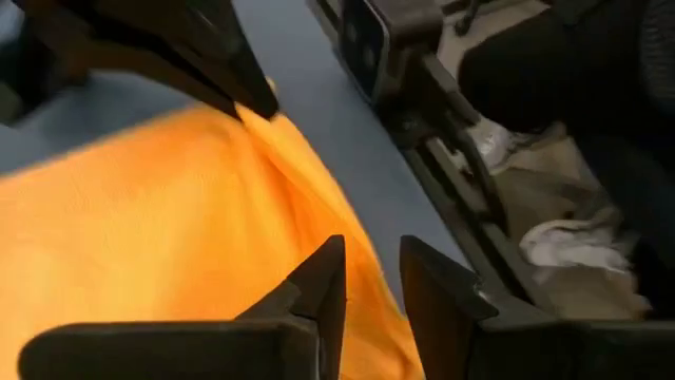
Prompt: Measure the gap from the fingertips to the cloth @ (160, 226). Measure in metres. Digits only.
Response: 0.102

